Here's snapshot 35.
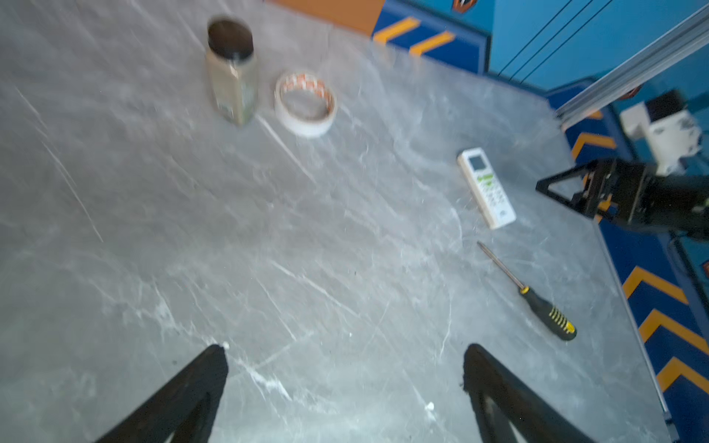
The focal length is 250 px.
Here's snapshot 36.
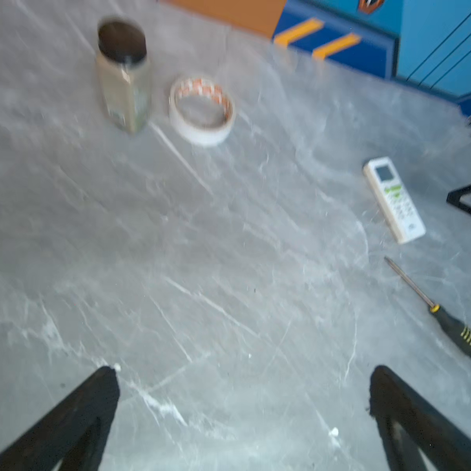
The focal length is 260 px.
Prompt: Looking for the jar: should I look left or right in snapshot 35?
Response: Left.

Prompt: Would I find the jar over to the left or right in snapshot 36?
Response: Left.

